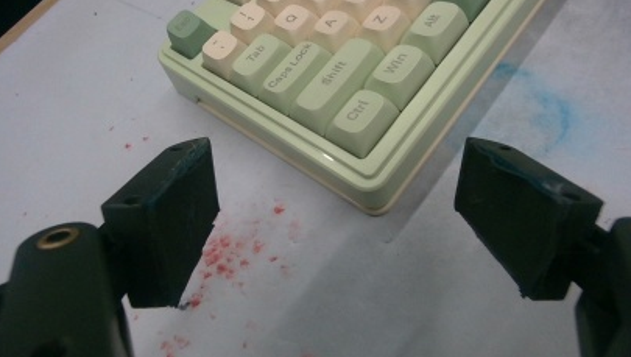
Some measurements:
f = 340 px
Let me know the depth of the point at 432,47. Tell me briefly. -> Maybe 0.12 m.
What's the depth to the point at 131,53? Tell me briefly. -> Roughly 0.24 m.
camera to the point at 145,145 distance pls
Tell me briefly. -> The point at 145,145 sits about 0.19 m away.
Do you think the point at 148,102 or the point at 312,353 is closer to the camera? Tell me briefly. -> Closer: the point at 312,353
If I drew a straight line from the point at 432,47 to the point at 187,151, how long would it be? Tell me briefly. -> I get 0.09 m.
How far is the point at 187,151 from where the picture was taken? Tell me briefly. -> About 0.09 m from the camera.
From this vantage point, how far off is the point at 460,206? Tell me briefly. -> That's 0.10 m.
